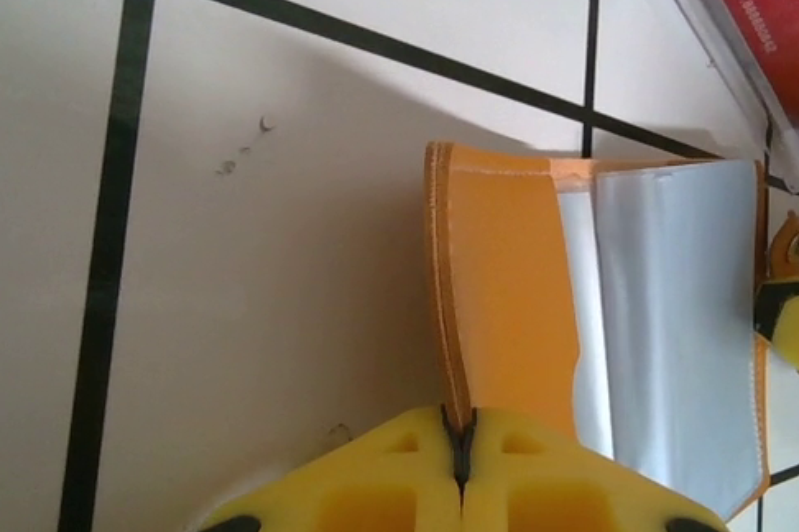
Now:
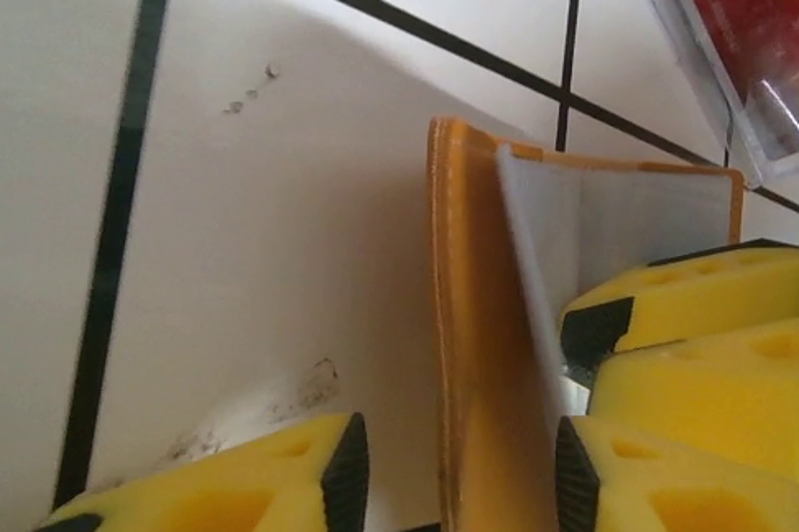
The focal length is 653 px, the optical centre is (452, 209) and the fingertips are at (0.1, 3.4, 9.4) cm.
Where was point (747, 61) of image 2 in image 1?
[784, 60]
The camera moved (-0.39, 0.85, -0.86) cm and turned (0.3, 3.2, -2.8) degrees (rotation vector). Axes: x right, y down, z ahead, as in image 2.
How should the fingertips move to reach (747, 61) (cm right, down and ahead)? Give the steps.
Same point in image 1: (784, 60)
Lens distortion: small
Corrected for the turn = (784, 60) rotated by (-0.3, -3.2, 2.8) degrees = (746, 83)
Disparity in y = 83 - 61 = 22 px
Pixels from centre = 83 - 209 = -126 px
Depth = (focal length × move down - pixels from centre × move ahead) / disparity = (653 × 0.85 - (-126) × (-0.86)) / 22 = (555.05 - 108.36) / 22 = 446.69 / 22 = 20.3 cm
Right of the camera = (x - centre x) × depth / focal length = (747 - 452) × 20.3 / 653 = 9.2 cm
Down from the camera = (y - centre y) × depth / focal length = (61 - 209) × 20.3 / 653 = -4.6 cm
Offset = (right, down, depth) - fingertips = (9.2, -4.6, 20.3) - (0.1, 3.4, 9.4) = (9.1, -8.0, 10.9) cm
Between the fingers? no
